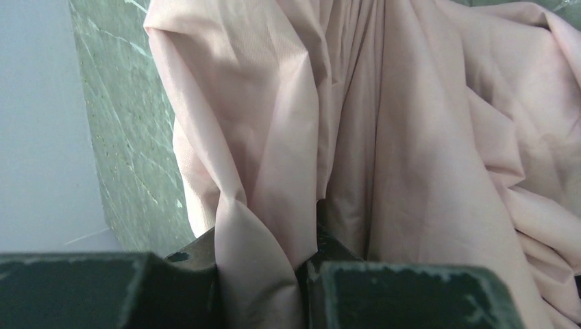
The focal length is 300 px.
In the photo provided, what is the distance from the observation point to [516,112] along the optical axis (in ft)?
0.288

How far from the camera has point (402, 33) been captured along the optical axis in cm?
8.8

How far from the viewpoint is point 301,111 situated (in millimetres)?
78

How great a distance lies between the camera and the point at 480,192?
7.4cm

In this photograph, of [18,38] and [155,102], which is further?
[18,38]

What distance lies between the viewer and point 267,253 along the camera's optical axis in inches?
2.67

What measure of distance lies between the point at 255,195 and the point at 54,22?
0.455 metres

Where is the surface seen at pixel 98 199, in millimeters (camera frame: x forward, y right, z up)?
(599, -391, -68)

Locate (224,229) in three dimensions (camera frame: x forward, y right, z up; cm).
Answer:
(7.1, -1.6, -1.5)

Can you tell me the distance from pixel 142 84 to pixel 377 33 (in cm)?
27.5

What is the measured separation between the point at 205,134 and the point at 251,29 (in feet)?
0.096

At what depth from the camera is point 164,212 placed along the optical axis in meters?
0.373

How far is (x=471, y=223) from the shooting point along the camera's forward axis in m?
0.073

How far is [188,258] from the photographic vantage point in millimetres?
71

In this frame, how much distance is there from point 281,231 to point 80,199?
635mm

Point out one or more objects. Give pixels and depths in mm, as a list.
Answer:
- umbrella (384, 137): 97 mm

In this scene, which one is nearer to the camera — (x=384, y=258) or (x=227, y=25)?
(x=227, y=25)

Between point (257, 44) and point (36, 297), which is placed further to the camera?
point (257, 44)
